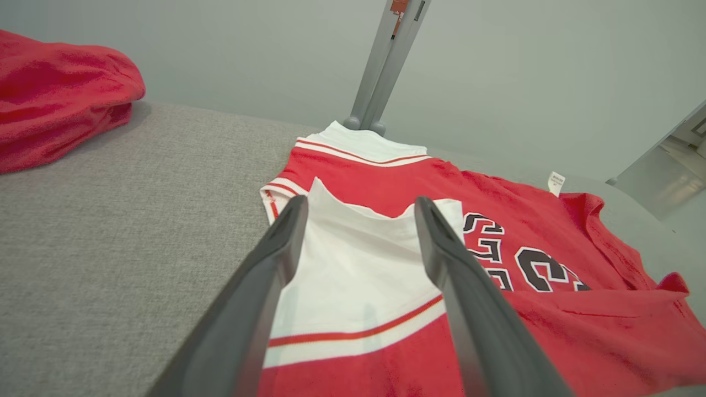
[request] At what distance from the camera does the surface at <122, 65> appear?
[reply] It's about 232 millimeters away.
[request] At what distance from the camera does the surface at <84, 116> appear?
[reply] It's about 183 millimeters away.
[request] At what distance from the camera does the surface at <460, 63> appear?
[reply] It's about 578 millimeters away.
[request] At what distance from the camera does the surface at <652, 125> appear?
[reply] It's about 780 millimeters away.
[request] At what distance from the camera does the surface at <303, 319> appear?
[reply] It's about 148 millimeters away.
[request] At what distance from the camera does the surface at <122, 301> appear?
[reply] It's about 135 millimeters away.
